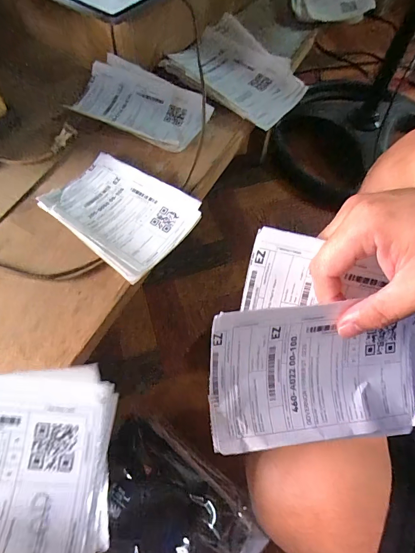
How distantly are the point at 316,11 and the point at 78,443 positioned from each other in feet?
2.30

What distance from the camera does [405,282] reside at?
21.1 cm

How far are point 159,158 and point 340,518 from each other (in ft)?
1.37

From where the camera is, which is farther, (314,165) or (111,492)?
(314,165)

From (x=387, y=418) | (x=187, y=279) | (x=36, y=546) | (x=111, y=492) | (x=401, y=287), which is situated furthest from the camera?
(x=187, y=279)

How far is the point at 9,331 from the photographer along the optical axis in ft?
1.03

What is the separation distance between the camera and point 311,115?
949mm

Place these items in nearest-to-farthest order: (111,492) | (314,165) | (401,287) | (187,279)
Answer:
(401,287), (111,492), (187,279), (314,165)

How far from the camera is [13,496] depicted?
18.2 centimetres

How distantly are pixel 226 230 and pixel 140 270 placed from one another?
0.50 metres

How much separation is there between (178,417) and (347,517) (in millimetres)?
358

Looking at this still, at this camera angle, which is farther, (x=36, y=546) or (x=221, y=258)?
(x=221, y=258)

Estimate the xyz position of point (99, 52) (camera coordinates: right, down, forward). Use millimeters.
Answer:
(-147, -302, 468)

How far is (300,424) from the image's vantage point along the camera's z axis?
0.24 metres

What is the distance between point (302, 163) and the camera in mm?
957

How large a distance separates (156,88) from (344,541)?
0.54m

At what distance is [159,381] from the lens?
0.65 m

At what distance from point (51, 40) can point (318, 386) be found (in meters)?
0.55

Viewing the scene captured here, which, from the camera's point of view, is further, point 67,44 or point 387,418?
point 67,44

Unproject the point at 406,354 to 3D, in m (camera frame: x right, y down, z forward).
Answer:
(0.148, 0.059, 0.261)

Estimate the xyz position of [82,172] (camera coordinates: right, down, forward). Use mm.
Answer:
(-150, -123, 408)

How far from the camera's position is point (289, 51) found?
54.4 cm

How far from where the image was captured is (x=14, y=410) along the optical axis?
0.637 feet
